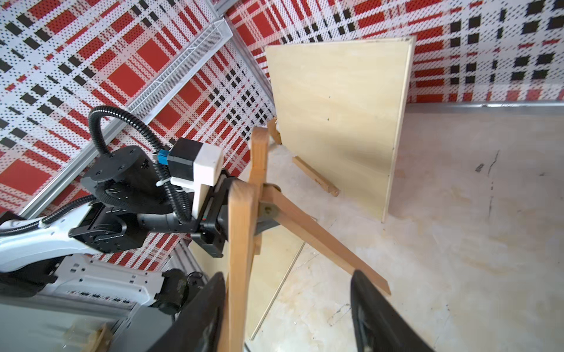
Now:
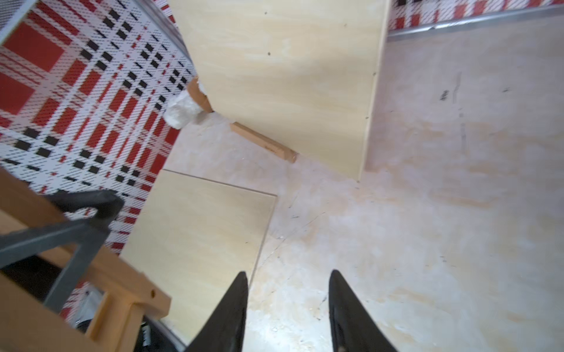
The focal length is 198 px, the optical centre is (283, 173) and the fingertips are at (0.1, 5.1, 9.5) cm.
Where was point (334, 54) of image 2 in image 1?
[368, 131]
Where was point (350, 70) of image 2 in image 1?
[378, 143]
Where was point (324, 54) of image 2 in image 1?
[362, 129]
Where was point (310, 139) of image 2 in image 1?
[349, 182]
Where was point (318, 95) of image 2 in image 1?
[356, 153]
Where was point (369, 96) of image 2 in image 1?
[390, 161]
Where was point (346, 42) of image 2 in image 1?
[376, 126]
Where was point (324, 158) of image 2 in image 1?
[358, 198]
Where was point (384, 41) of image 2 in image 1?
[399, 131]
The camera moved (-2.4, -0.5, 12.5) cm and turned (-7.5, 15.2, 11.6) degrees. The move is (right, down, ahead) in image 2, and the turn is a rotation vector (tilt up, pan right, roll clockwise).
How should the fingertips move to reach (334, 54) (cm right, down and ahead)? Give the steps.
Same point in image 1: (368, 131)
Lens distortion: small, but non-square pixels can throw off triangulation
Depth ≈ 22.4 cm
Right of the camera ≈ 5.7 cm
Down from the camera ≈ -12.5 cm
From the fingertips = (right, down, depth) − fingertips = (5.7, -12.5, 22.4) − (0.1, 5.1, 9.5) = (5.6, -17.6, 12.9) cm
Would the fingertips close on that exact spot? no
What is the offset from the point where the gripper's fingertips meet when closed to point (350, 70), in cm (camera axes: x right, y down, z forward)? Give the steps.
Same point in image 1: (378, 143)
Lens distortion: small
Corrected for the turn = (378, 143) rotated by (7.5, -15.2, -11.6) degrees = (312, 107)
Shift in x = 312 − 350 = -38 px
Pixels from centre = 312 − 283 = 29 px
Depth = (focal length × move right − pixels from centre × move ahead) ÷ shift = (198 × (-2.4) − 29 × 12.5) ÷ (-38) = (-475.2 − 362.5) ÷ (-38) = -837.7 ÷ (-38) = 22.0 cm
Right of the camera ≈ 7.4 cm
Down from the camera ≈ -10.6 cm
From the fingertips = (right, down, depth) − fingertips = (7.4, -10.6, 22.0) − (0.1, 5.1, 9.5) = (7.3, -15.7, 12.5) cm
Would the fingertips close on that exact spot? no
